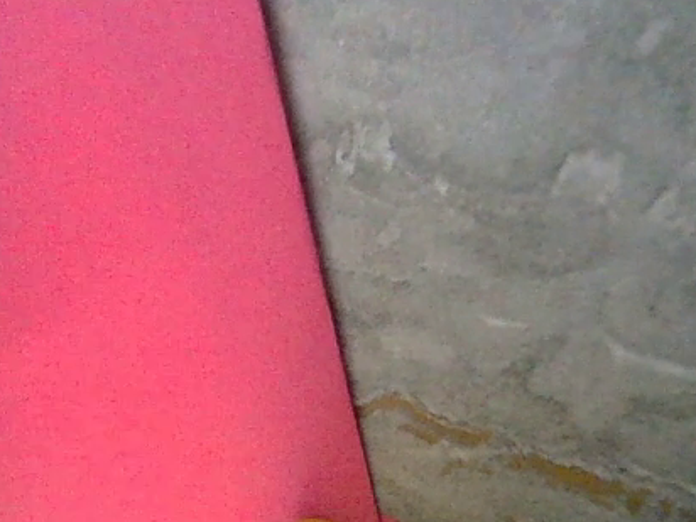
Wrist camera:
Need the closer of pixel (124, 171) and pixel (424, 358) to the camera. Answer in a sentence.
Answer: Of pixel (124, 171) and pixel (424, 358), nearest the camera position is pixel (424, 358).
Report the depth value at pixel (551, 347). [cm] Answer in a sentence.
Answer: The range from the camera to pixel (551, 347) is 6.1 cm.
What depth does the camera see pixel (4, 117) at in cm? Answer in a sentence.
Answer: Pixel (4, 117) is at a depth of 10.3 cm.
